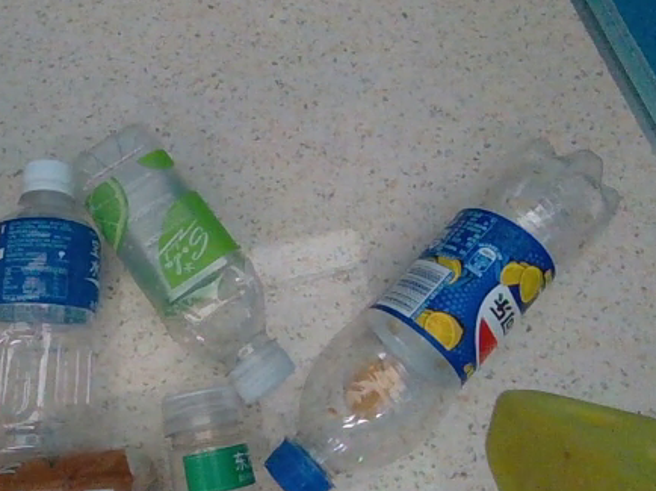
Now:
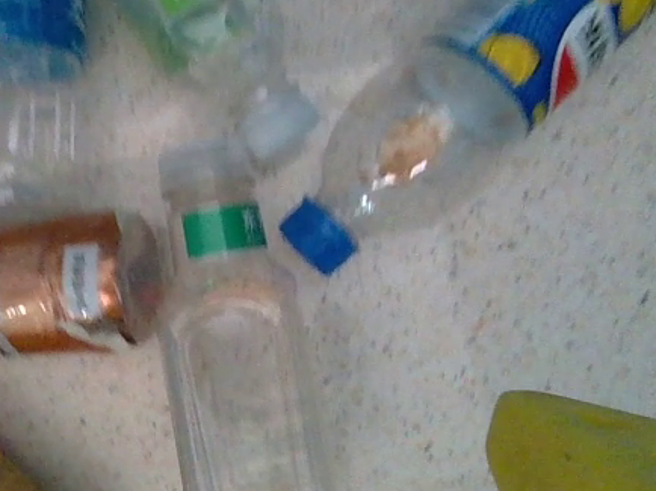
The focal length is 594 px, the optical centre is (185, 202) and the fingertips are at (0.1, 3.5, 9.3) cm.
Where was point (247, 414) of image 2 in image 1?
out of view
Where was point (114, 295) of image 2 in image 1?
out of view
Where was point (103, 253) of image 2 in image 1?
out of view
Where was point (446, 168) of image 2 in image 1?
[401, 410]
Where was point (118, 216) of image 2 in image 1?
[129, 459]
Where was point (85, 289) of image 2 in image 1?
out of view
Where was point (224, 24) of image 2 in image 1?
[216, 294]
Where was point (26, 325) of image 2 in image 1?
out of view
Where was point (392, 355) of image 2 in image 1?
out of view
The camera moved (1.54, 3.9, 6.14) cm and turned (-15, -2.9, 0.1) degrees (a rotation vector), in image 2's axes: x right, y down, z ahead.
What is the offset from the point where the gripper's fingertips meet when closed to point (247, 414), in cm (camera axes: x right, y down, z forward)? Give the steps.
Match in image 1: out of view, so can't triangulate
Estimated depth: about 22.4 cm
Right of the camera = (x - centre x) * depth / focal length = (247 - 185) * 22.4 / 594 = 2.3 cm
Down from the camera = (y - centre y) * depth / focal length = (414 - 202) * 22.4 / 594 = 8.0 cm
Offset = (right, down, depth) - fingertips = (2.3, 8.0, 22.4) - (0.1, 3.5, 9.3) = (2.2, 4.5, 13.1) cm
Between the fingers? no
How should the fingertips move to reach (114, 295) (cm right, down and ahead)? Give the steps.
Match in image 1: out of view, so can't triangulate
Estimated depth: about 22.1 cm
Right of the camera = (x - centre x) * depth / focal length = (114 - 185) * 22.1 / 594 = -2.6 cm
Down from the camera = (y - centre y) * depth / focal length = (295 - 202) * 22.1 / 594 = 3.5 cm
Offset = (right, down, depth) - fingertips = (-2.6, 3.5, 22.1) - (0.1, 3.5, 9.3) = (-2.7, 0.0, 12.8) cm
Between the fingers? no
